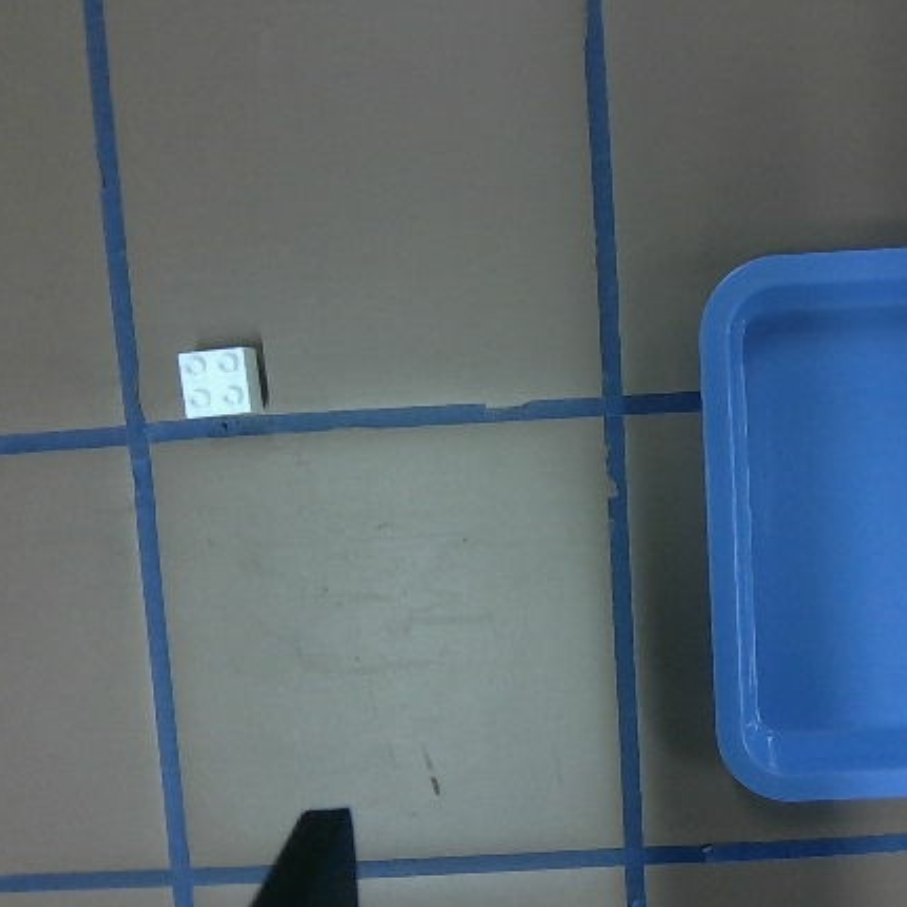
How far is the white block beyond where the jaws currently end, along the gripper axis (m)? A rough figure will do. Reply in plain English.
=> That'd be 0.32 m.
If I want the fingers aimed exactly at the white block, how do I shift them without going forward (m)? A rough figure will do. Reply in plain English.
=> Correction is 0.18 m left and 0.07 m up.
